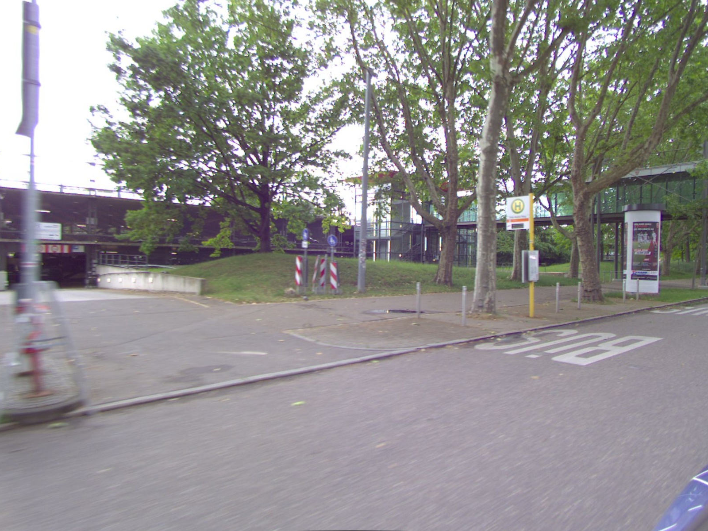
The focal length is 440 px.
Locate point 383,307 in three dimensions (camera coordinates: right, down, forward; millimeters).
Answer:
(912, 1220, 13356)

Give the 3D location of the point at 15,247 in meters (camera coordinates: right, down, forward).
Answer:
(-20.80, -1.09, 26.98)

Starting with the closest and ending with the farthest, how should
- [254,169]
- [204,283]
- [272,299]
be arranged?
[272,299] → [204,283] → [254,169]

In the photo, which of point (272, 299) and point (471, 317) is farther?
point (272, 299)

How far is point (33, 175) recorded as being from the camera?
5.44 m

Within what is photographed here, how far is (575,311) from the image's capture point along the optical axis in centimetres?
1353

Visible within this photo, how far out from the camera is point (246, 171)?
20903 millimetres

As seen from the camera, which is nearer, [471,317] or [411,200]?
[471,317]

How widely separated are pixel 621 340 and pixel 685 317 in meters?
5.66

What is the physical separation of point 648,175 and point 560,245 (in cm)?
2480

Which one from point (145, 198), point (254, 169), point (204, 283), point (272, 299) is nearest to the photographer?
point (272, 299)

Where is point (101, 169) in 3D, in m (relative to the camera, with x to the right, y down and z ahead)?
(-10.30, -3.78, 17.84)

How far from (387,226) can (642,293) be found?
1165 inches

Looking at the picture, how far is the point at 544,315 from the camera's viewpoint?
12492mm

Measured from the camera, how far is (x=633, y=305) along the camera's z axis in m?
15.7

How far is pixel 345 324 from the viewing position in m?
10.1

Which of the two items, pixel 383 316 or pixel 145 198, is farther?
pixel 145 198

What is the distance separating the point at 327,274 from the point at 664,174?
29106 millimetres

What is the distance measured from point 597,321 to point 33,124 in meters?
13.0

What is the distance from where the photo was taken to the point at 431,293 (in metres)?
18.0

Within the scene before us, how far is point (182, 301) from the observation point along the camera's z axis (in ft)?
43.3

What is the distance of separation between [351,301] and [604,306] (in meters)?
8.73

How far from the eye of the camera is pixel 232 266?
1970 centimetres
